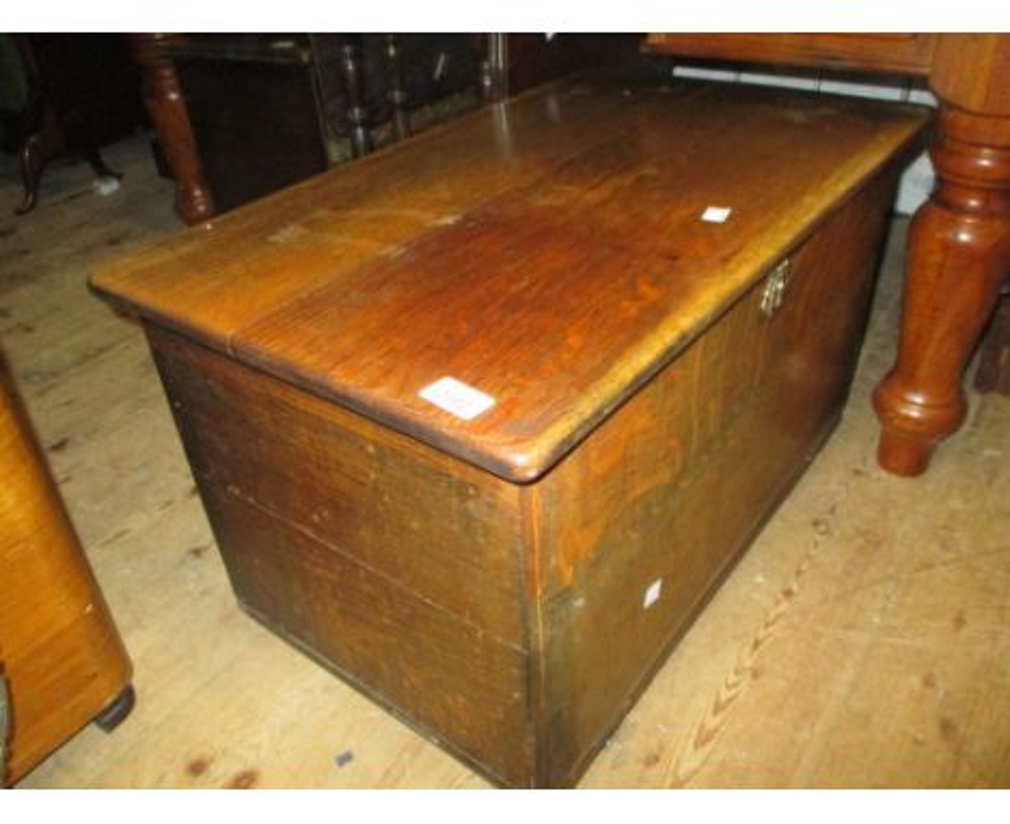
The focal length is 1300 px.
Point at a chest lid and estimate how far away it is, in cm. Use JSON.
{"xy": [514, 253], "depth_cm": 138.2}
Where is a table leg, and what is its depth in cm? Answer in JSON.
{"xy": [173, 128], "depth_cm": 262.3}
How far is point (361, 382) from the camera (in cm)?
118.9
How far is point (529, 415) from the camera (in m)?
1.14
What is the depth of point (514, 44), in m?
2.58
